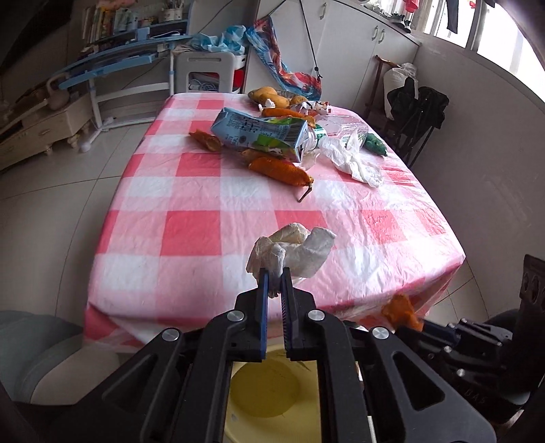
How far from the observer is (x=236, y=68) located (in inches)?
36.57

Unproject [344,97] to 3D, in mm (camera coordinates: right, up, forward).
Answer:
(522, 883, 1239)

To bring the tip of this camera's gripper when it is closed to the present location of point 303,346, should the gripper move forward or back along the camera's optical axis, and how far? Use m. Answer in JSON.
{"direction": "back", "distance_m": 0.066}

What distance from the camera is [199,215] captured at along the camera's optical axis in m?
0.20

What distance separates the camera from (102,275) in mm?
136

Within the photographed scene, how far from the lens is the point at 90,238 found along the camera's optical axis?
22.56 inches

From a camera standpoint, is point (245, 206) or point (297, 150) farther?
point (297, 150)

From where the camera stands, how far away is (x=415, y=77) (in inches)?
37.45

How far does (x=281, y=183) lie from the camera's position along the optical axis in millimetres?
257

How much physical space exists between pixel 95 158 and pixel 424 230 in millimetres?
1412

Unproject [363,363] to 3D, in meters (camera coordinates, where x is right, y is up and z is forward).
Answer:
(0.035, -0.054, 0.061)

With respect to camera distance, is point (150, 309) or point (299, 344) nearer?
point (299, 344)

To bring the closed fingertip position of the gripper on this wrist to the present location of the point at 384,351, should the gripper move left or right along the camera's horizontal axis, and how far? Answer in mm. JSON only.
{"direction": "right", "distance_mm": 38}

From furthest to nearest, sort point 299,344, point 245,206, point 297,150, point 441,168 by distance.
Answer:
point 441,168 > point 297,150 > point 245,206 > point 299,344

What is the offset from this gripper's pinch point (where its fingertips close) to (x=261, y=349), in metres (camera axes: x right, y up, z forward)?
(-0.003, -0.009, -0.068)

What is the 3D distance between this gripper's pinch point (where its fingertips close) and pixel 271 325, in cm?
6.2

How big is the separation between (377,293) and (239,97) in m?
0.47

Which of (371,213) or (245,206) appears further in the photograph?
(371,213)

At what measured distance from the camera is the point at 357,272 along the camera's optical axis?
0.19 meters

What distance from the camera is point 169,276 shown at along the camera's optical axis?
15.5cm

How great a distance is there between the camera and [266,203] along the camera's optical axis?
23.0 cm

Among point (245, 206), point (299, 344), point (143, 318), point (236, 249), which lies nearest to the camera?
point (299, 344)

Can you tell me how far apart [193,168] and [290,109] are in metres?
0.17

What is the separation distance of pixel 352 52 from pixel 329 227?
4.641 feet

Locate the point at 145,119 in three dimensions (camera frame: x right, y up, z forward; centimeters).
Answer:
(-85.2, 69.2, 111.5)

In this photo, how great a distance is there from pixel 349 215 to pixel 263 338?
206 millimetres

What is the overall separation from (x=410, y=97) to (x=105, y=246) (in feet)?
4.50
